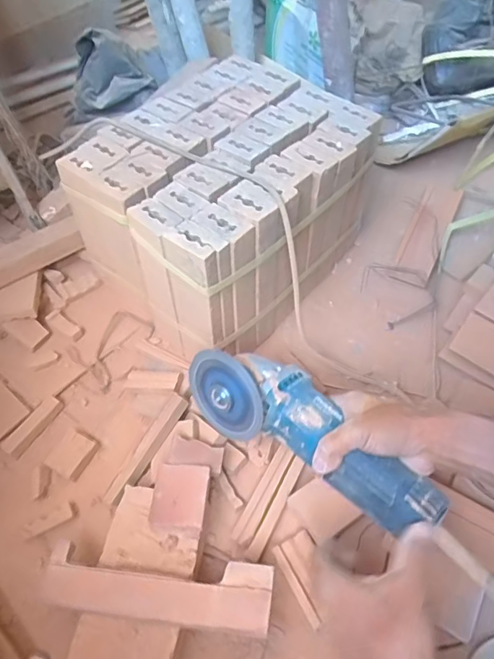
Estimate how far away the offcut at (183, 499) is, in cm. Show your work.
Edges: (185, 464), (173, 531)
Real span ≈ 7.5 cm
Span in pixels = √((185 - 173)² + (531 - 464)²) = 68 px
Focal length ≈ 490 px
Depth = focal length × real span / span in pixels = 490 × 7.5 / 68 = 54.0 cm
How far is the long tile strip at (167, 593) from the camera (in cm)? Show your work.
Edges: (44, 575), (271, 602)
Real span ≈ 23.0 cm
Span in pixels = √((271 - 44)² + (602 - 575)²) = 229 px
Depth = focal length × real span / span in pixels = 490 × 23.0 / 229 = 49.2 cm
